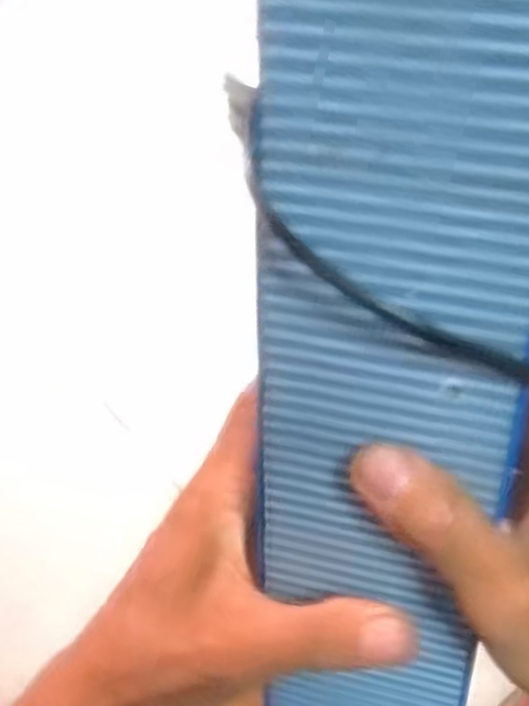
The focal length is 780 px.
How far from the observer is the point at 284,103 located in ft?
0.623

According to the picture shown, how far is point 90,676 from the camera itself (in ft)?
0.845

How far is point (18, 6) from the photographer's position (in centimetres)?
160.2

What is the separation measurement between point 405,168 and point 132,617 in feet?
0.562

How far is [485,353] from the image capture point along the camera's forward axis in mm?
199

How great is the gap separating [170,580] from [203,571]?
12mm

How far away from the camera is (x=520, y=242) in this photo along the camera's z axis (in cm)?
18.4

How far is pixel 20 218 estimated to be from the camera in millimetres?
1800

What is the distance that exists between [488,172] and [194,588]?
166 mm

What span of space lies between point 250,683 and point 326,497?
0.213 ft

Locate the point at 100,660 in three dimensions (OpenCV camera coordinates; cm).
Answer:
(-5.5, 10.4, 25.8)

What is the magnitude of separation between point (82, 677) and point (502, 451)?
0.160 meters

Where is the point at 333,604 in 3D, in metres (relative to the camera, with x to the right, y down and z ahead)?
(0.022, 0.079, 0.236)

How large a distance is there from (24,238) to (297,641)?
1.705 metres

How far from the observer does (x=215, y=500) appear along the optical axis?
277mm

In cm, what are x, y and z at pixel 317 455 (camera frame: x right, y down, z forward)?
(1.7, 3.1, 23.3)

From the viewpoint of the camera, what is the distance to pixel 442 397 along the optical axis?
0.684 feet

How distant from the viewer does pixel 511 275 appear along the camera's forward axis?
0.188 meters
